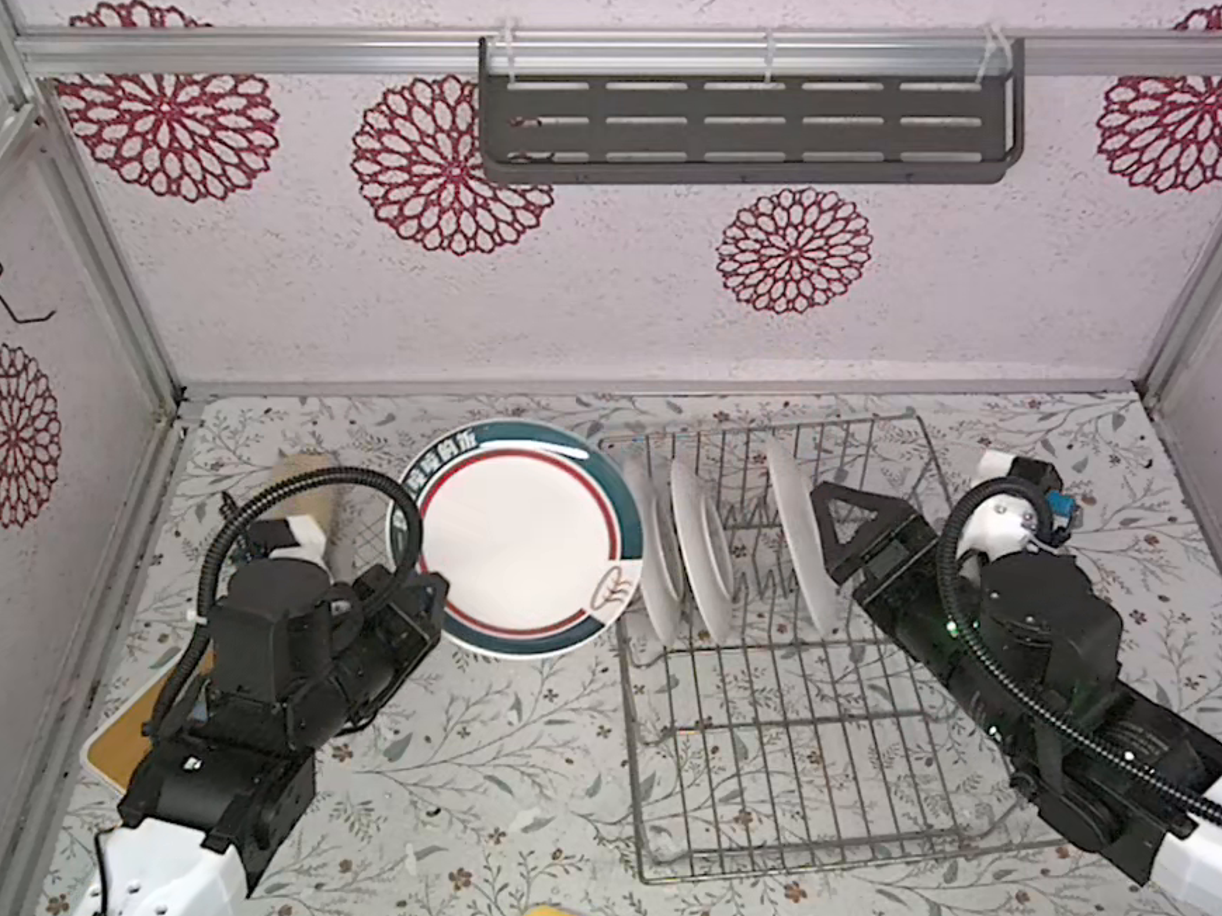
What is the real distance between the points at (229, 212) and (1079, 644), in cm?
92.8
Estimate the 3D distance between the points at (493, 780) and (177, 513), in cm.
47.2
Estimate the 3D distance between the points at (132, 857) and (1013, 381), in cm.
109.4
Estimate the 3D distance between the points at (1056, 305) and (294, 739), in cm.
98.4
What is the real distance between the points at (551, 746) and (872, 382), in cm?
61.0
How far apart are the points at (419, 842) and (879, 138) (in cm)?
74.7
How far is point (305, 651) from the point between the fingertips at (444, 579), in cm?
20.4
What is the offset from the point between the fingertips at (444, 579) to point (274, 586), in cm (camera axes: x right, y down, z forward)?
-6.5, -1.3, -19.5
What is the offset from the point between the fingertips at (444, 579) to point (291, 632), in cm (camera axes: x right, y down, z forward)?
-5.1, 1.2, -20.7
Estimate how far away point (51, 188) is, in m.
1.022
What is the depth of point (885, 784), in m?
0.906
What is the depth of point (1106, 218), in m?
1.117
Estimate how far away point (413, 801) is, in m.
0.917
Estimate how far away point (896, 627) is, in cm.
65.5
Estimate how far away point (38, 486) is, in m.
1.020
